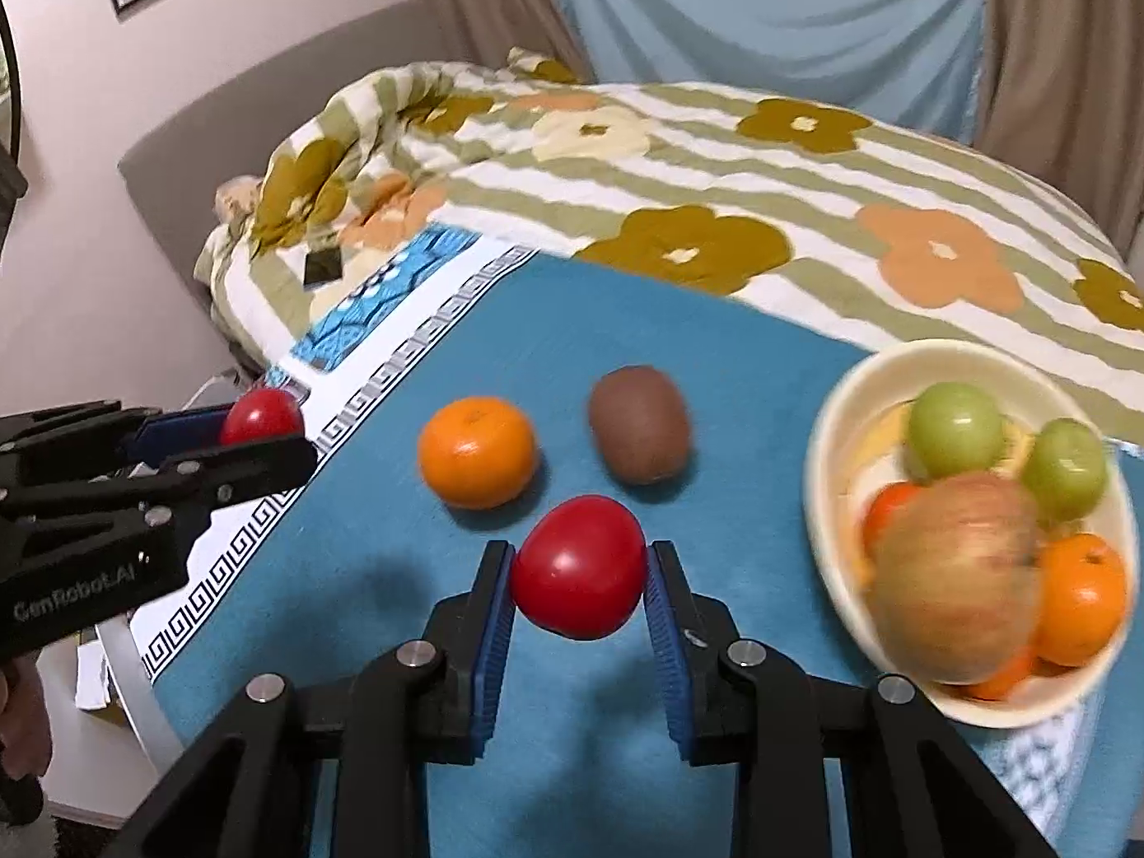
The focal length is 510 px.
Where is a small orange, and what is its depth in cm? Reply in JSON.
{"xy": [476, 449], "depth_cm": 22.4}
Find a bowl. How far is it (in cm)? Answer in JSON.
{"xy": [847, 468], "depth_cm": 21.8}
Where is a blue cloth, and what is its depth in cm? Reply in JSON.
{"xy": [581, 825], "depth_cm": 15.6}
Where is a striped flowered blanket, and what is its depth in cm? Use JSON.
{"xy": [852, 226], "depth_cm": 62.6}
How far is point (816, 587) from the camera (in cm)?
19.8
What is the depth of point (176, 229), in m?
0.88
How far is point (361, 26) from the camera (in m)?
1.03
